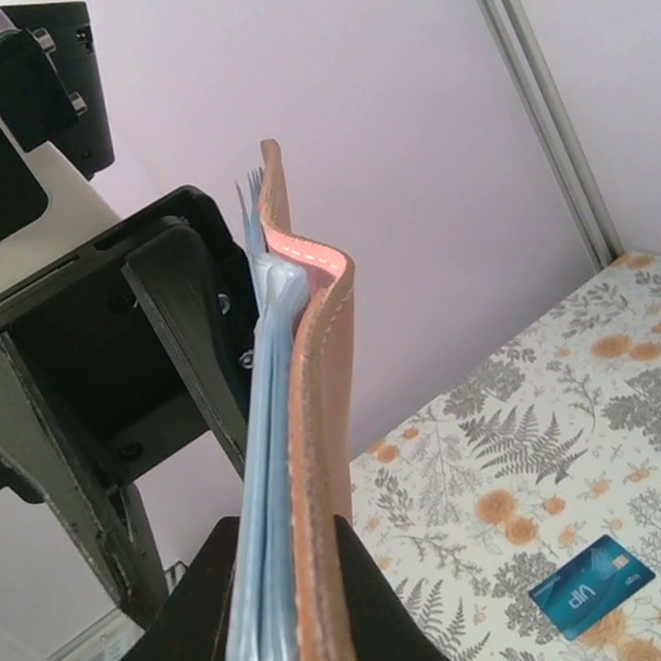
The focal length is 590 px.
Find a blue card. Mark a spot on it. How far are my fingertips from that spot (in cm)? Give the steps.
Where the fingertips would meet: pixel (289, 546), depth ≈ 9.5 cm
Blue card: pixel (602, 577), depth ≈ 47.6 cm
Ahead = object depth − fingertip depth = 47.6 − 9.5 = 38.1 cm
Right of the fingertips ≈ 26.2 cm
Down from the fingertips ≈ 16.3 cm
Straight-line distance = √(ahead² + right² + down²) = √(38.1² + 26.2² + 16.3²) = 49.0 cm
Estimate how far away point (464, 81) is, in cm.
70.4
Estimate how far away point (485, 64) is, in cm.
70.3
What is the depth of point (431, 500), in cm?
64.5
